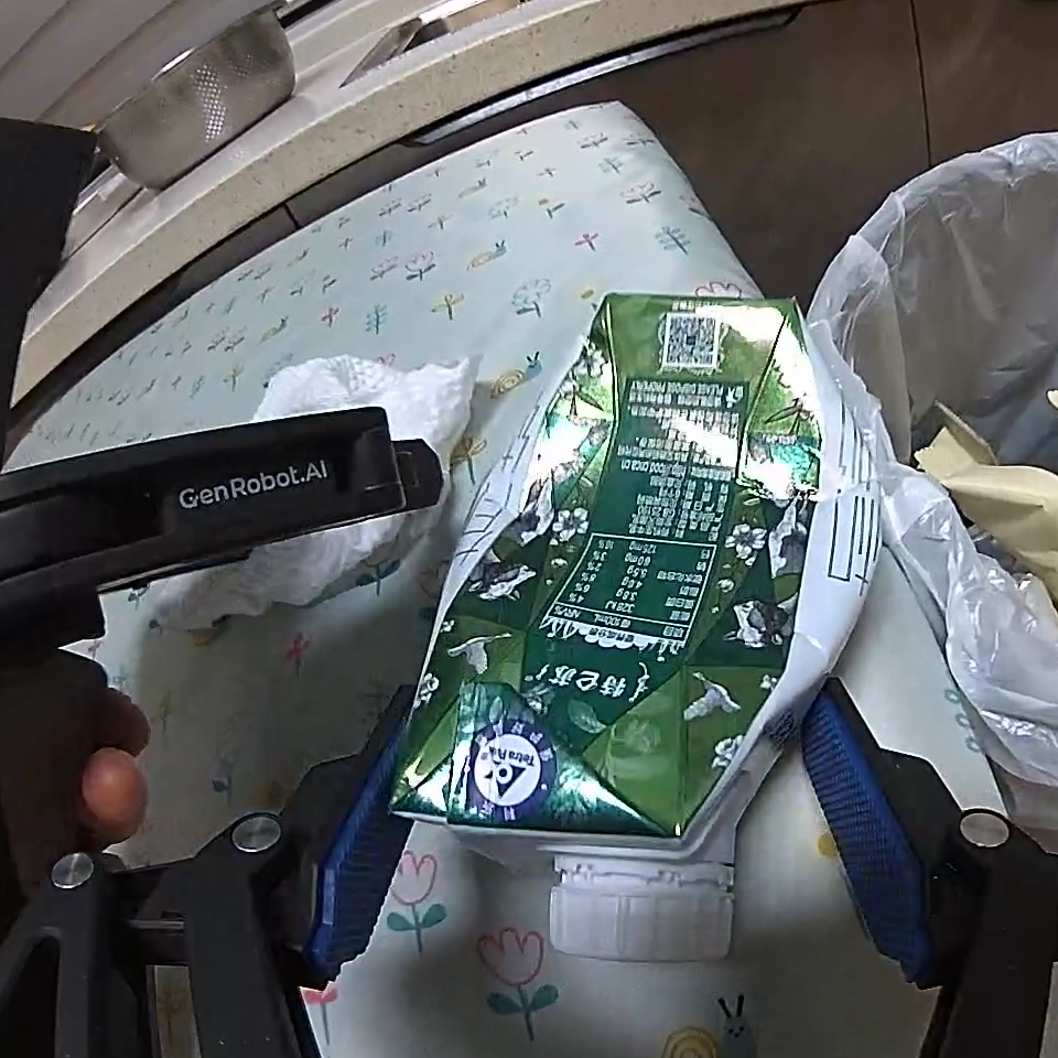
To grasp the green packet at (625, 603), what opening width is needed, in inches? Just about 2.4in.
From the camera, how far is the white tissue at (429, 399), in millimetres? That's 204mm.
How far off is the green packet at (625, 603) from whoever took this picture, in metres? I'd estimate 0.111m.
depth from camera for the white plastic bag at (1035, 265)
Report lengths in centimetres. It's 23.9cm away.
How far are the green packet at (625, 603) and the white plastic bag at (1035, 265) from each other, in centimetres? Somewhere around 25.2cm.
